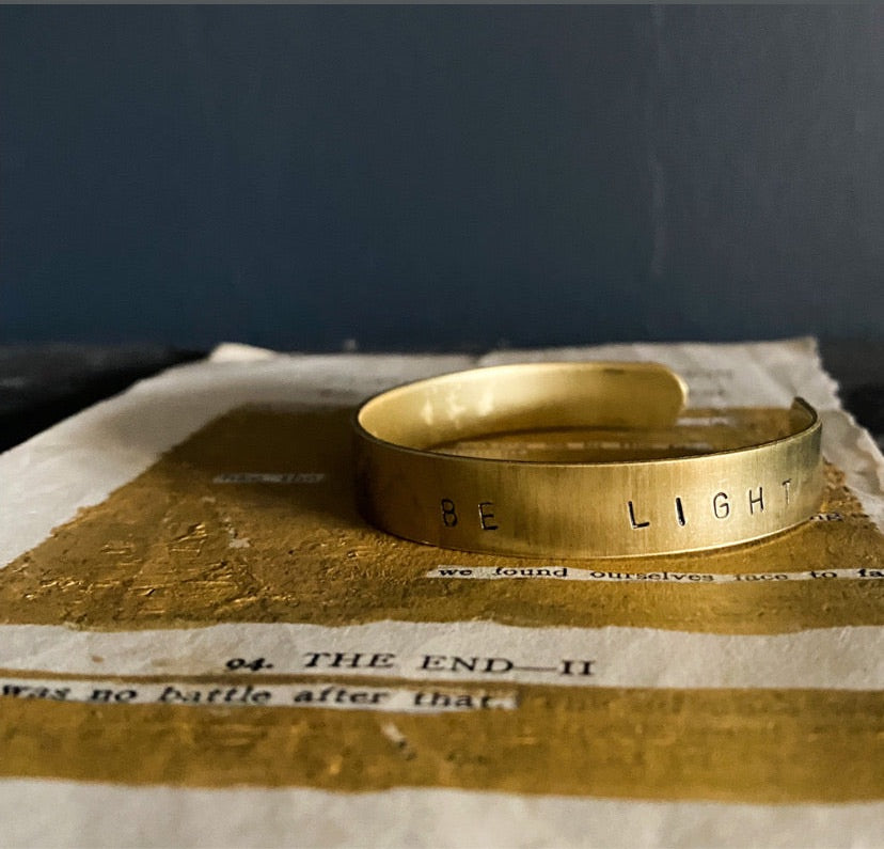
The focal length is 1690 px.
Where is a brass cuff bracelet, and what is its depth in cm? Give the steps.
Position in the image: (572, 490)
Opposite edges: (358, 452), (822, 481)
Span in pixels = √((822 - 358)² + (481 - 452)²) = 465 px
Real span ≈ 6.1 cm
Depth = focal length × real span / span in pixels = 1690 × 6.1 / 465 = 22.2 cm
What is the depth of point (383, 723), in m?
0.180
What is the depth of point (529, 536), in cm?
21.8
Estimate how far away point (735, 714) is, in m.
0.179
